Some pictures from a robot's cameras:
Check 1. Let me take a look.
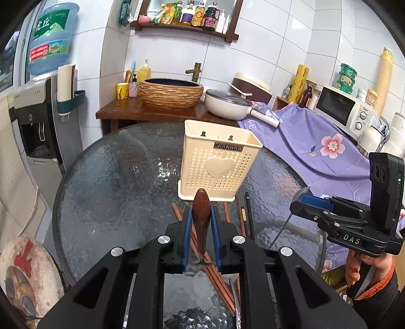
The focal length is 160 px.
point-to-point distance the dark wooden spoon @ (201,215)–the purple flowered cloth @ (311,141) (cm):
95.0
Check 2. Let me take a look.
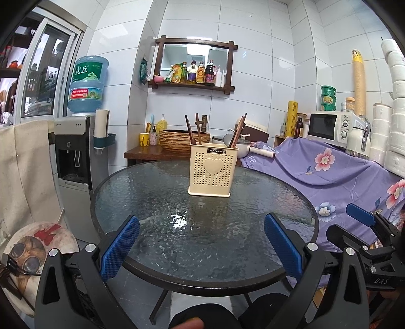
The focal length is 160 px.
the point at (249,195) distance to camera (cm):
50.8
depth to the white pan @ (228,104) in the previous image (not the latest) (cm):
74.7
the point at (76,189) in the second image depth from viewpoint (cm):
76.2
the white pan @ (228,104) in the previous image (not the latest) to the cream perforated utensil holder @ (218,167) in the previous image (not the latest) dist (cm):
58.0
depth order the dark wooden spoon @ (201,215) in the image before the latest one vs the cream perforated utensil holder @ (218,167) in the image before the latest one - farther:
cream perforated utensil holder
